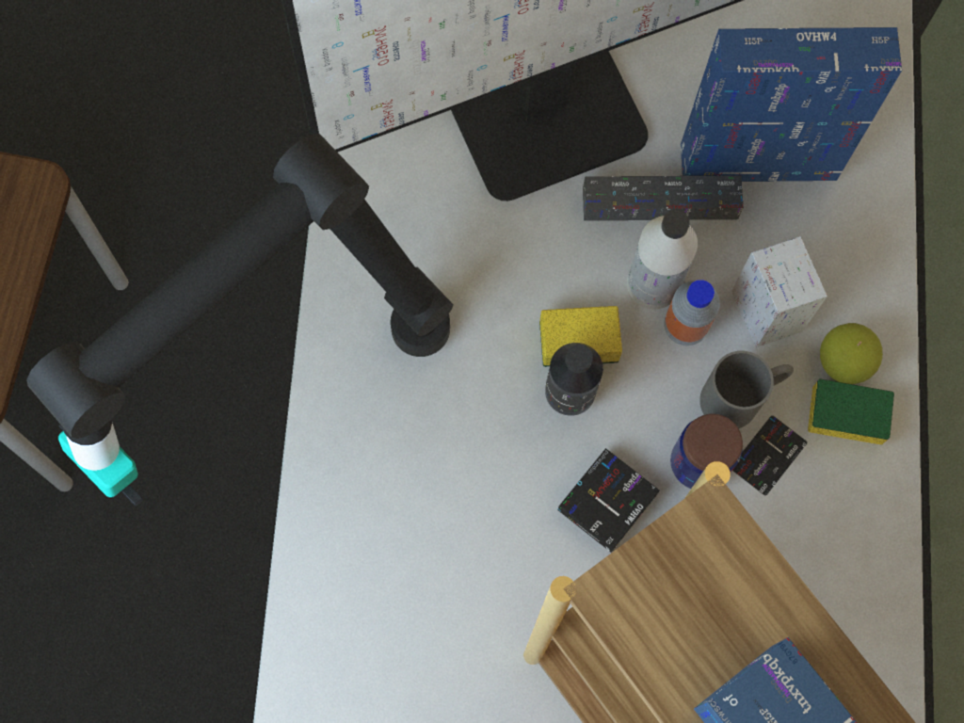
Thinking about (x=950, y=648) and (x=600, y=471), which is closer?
(x=600, y=471)

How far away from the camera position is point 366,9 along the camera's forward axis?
147.0cm

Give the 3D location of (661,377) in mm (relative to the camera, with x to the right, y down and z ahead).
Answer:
(217, 20, 1806)

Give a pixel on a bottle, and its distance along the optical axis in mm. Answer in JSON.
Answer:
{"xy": [691, 313], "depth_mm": 1732}

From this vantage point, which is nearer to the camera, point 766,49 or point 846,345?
point 766,49

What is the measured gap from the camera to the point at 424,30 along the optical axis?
1.554 m

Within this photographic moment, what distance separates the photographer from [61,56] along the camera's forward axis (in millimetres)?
2848

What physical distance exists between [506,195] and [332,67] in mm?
379

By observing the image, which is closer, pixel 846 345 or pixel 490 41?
pixel 490 41

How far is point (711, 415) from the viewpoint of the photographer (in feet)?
5.534

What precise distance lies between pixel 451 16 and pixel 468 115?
0.348m

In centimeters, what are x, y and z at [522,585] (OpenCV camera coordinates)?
(4.6, 25.9, 172.9)

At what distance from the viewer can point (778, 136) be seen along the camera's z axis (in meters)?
1.758

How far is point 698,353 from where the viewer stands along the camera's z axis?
1.816 metres

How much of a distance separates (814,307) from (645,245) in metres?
0.214

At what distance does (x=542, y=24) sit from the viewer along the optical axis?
1.649m

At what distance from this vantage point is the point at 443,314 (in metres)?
1.723

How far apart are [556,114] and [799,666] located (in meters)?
0.948
